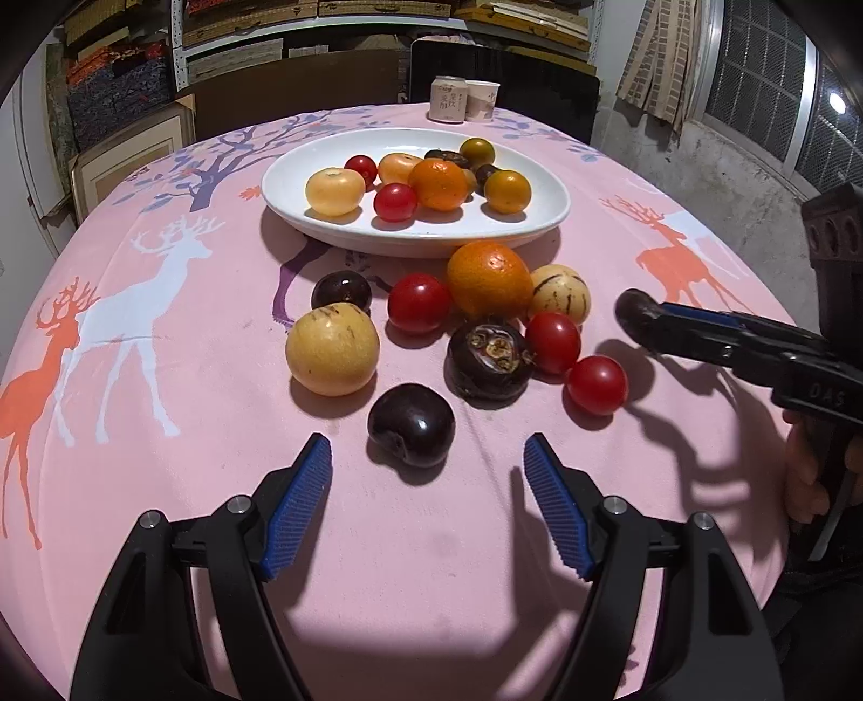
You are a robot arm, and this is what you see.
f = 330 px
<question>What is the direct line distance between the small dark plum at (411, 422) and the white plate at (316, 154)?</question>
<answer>Estimated: 11.7 inches.</answer>
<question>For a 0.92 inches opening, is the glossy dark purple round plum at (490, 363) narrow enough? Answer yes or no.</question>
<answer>no</answer>
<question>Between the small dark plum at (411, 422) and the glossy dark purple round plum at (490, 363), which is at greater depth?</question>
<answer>The glossy dark purple round plum lies farther out.</answer>
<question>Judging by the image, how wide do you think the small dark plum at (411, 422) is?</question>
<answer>Around 1.2 inches, I'd say.</answer>
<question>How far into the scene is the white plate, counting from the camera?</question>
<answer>Looks like 10.9 inches.</answer>
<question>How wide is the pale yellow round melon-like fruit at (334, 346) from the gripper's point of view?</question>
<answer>Roughly 1.5 inches.</answer>
